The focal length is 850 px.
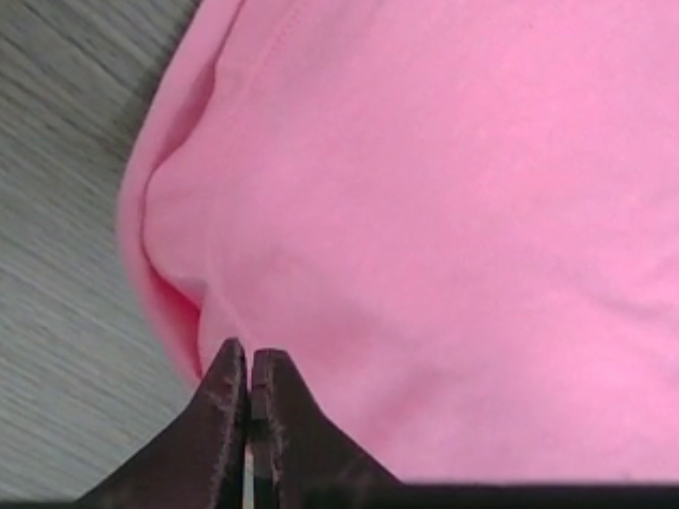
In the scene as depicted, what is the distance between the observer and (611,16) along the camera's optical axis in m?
0.25

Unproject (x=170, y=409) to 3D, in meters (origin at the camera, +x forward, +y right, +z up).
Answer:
(0.246, -0.050, -0.046)

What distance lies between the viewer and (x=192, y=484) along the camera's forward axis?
85mm

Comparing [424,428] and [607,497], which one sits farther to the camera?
[424,428]

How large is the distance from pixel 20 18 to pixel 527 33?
13.9 cm

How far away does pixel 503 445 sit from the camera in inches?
11.64

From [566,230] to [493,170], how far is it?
3.7cm

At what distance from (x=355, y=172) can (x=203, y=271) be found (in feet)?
0.17

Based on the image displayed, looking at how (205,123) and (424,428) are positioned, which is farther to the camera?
(424,428)

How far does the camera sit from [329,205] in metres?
0.24

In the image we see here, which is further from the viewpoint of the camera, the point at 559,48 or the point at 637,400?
the point at 637,400

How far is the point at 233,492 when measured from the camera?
0.08 metres

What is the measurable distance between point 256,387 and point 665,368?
0.23 m

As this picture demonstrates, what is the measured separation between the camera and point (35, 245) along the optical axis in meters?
0.21

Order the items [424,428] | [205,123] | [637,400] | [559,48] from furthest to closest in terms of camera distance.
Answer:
[637,400], [424,428], [559,48], [205,123]

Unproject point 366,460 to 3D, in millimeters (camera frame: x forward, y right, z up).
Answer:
(95, 3, -23)

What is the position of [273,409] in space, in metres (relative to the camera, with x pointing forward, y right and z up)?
(0.112, -0.009, -0.021)

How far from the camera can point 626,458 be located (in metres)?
0.32

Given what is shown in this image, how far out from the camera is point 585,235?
10.99 inches

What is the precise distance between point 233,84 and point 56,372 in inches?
3.63

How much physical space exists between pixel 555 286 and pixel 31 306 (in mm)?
164

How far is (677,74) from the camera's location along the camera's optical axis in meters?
0.27

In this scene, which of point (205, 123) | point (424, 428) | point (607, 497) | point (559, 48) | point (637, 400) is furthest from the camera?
point (637, 400)
